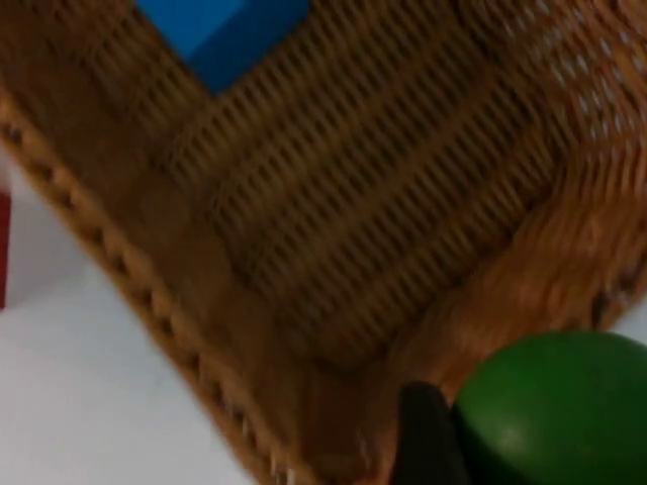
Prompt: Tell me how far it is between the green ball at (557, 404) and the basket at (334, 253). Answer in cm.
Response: approx. 14.3cm

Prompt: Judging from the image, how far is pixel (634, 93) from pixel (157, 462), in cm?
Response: approx. 22.4cm

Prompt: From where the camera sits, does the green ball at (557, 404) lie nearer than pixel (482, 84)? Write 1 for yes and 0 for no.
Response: 1

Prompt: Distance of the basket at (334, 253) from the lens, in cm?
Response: approx. 23.6cm

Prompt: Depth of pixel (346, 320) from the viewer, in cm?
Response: approx. 23.6cm

